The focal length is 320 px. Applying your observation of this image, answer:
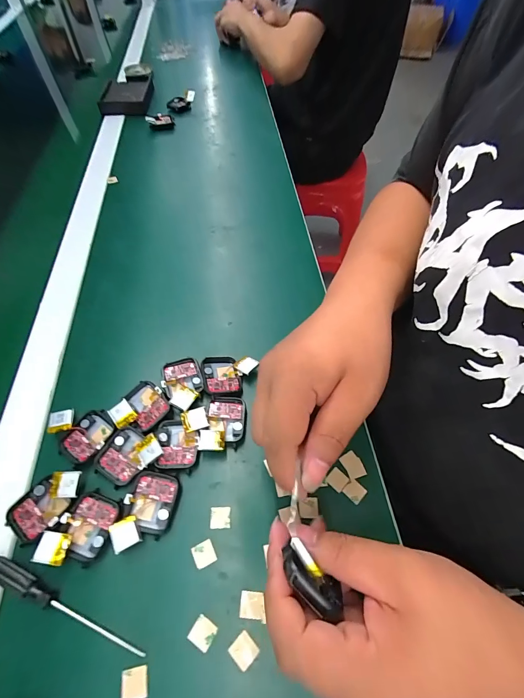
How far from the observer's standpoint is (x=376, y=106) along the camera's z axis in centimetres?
90.4

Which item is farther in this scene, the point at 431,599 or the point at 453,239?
the point at 453,239

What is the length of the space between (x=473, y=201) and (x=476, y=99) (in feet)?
0.233

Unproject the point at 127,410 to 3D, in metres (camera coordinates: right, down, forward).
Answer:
(-0.122, 0.055, 0.293)

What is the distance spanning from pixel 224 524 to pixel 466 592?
0.538ft

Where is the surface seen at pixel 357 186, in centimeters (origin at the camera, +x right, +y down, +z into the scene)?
(32.2, -55.0, 109.0)

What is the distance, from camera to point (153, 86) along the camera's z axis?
731 millimetres

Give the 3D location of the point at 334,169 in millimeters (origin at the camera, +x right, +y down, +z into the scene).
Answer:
(238, -592, 1064)

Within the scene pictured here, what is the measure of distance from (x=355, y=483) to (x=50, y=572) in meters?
0.242

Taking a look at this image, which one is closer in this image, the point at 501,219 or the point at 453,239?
the point at 501,219

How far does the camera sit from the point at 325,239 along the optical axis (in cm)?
153.4

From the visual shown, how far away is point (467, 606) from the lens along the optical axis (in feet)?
0.539

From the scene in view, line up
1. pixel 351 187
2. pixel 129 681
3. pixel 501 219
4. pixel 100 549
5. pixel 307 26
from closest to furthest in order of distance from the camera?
pixel 501 219 → pixel 129 681 → pixel 100 549 → pixel 307 26 → pixel 351 187

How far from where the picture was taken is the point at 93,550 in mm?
242

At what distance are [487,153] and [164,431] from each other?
1.006 feet

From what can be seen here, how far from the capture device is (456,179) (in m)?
0.215

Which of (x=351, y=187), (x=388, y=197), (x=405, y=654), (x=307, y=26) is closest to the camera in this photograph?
(x=405, y=654)

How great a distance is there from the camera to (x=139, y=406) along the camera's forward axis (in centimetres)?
31.1

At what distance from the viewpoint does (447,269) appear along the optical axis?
218 millimetres

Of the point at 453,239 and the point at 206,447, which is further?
the point at 206,447

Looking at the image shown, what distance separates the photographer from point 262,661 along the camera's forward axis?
0.704 feet

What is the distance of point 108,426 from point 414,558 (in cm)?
25.9

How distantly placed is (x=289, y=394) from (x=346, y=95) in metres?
0.968
